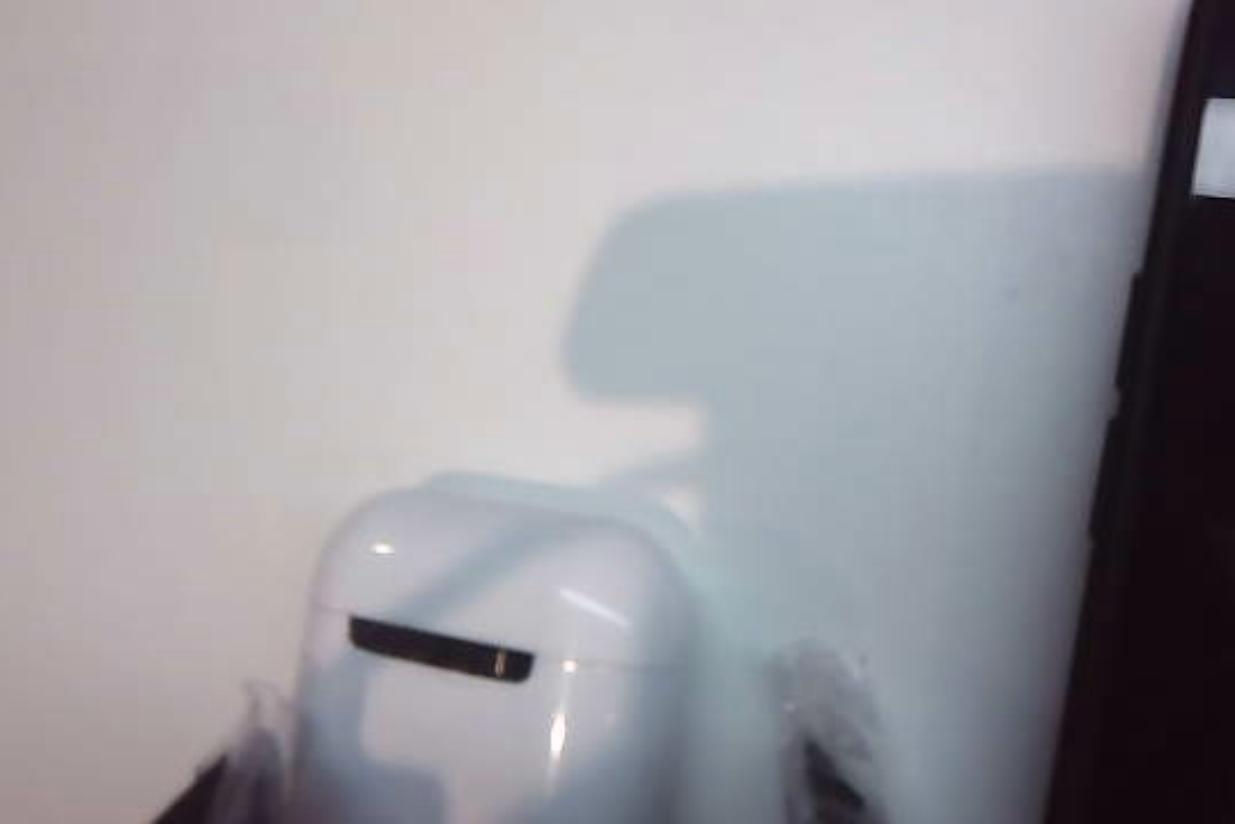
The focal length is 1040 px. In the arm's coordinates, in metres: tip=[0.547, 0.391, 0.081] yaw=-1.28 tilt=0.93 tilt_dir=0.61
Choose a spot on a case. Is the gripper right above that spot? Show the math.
Case: at (490, 692)
Going straight down, the gripper lands at: (552, 747)
Error right in the image ≈ -0.006 m
Error up in the image ≈ 0.005 m
Image right, in the arm's axes = (cos(yaw), sin(yaw)) = (cos(-1.28), sin(-1.28)) = (0.287, -0.958)
Image up, in the arm's axes = (-sin(yaw), cos(yaw)) = (0.958, 0.287)
Move = error right × image right + error up × image up = -0.006 × (0.287, -0.958) + 0.005 × (0.958, 0.287) = (0.003, 0.007) m
Target = tip + move = (0.547, 0.391) + (0.003, 0.007) = (0.550, 0.398) m
Length of the move = √(0.003² + 0.007²) = 0.008 m
Lined up (within 0.02 m)? 0.008 < 0.02, so yes
